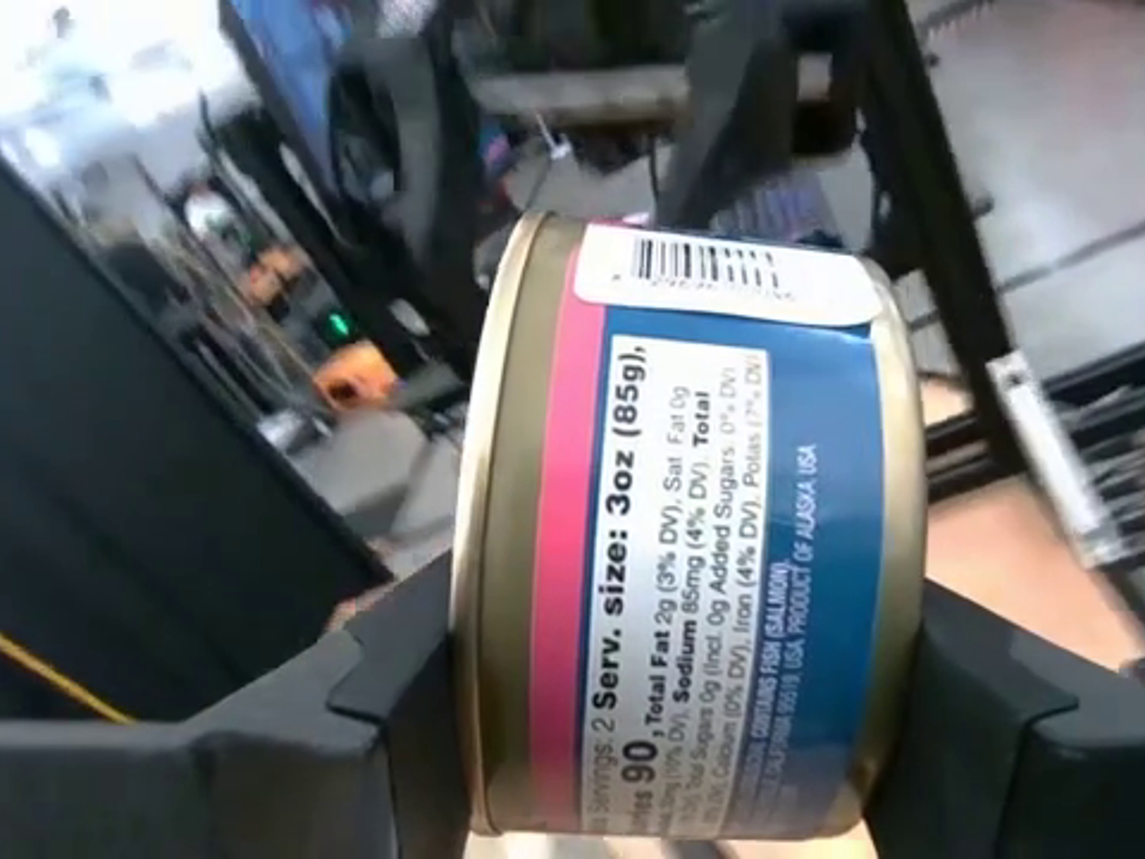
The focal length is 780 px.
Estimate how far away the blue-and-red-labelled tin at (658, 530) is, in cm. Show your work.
Physical size ≈ 4.5 cm
Opposite edges: (459, 520), (921, 545)
Size in the image = √((921 - 459)² + (545 - 520)²) = 463 px
Depth = focal length × physical size / size in the image = 780 × 4.5 / 463 = 7.6 cm
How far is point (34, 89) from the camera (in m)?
3.307
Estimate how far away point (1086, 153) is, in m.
2.558
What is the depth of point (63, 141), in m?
3.365
